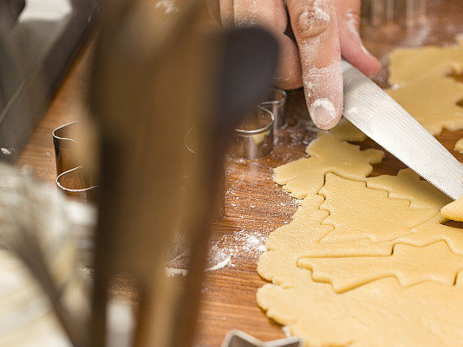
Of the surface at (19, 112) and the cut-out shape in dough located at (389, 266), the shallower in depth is the cut-out shape in dough located at (389, 266).
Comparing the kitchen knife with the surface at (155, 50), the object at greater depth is the kitchen knife.
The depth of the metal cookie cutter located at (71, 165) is 506 mm.
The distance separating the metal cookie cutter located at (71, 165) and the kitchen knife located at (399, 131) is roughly 165 mm.
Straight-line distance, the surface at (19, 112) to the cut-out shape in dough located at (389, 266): 223 mm.
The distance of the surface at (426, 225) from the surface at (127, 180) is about 208 mm.
